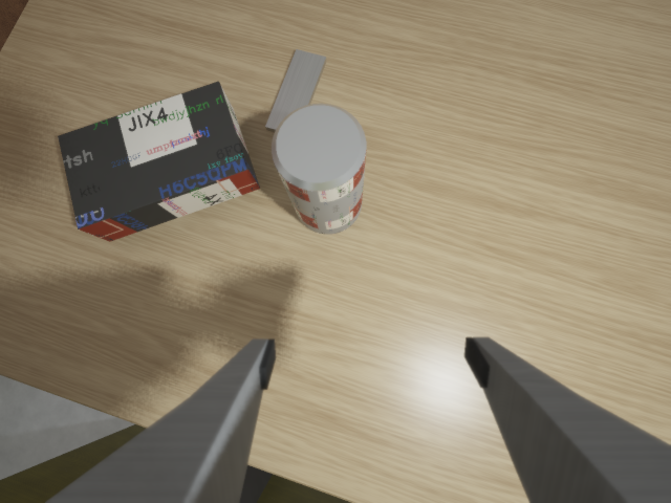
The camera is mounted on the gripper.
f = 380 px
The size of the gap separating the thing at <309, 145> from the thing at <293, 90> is 45 mm.
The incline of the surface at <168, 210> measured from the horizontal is 90 deg.
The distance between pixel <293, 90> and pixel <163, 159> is 151 mm.
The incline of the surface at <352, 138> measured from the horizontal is 0 deg.
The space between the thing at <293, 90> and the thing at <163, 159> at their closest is 26 mm.
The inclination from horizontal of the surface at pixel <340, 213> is 90 deg.
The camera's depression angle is 77 deg.
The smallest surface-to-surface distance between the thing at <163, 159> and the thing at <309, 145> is 38 mm.
